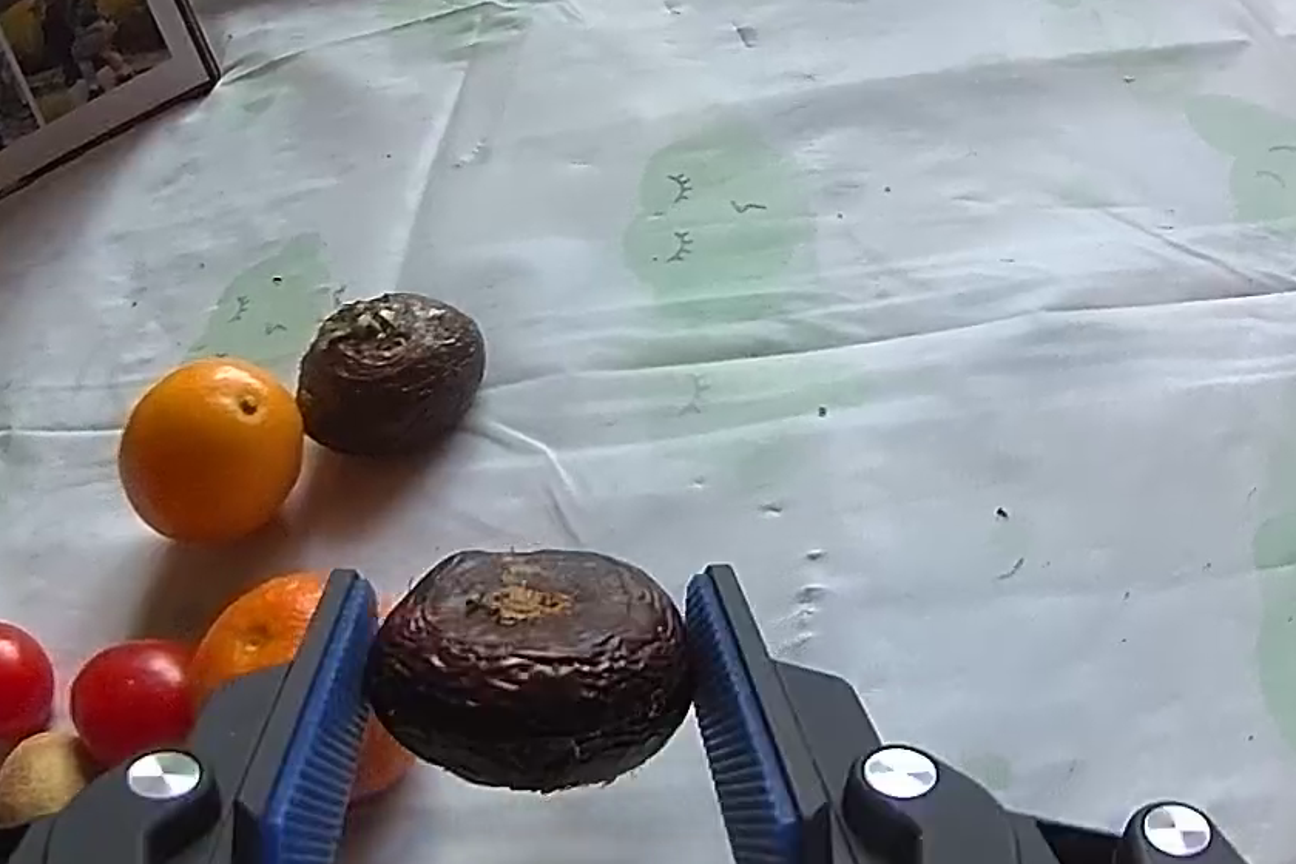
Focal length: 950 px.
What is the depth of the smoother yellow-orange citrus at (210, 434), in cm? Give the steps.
True size ≈ 3.6 cm
Opposite edges: (210, 358), (210, 540)
Apparent size = 540 - 358 = 182 px
Depth = focal length · true size / apparent size = 950 · 3.6 / 182 = 18.8 cm
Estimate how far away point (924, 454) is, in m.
0.158
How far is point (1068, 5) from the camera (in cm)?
23.9
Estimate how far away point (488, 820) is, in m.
0.138
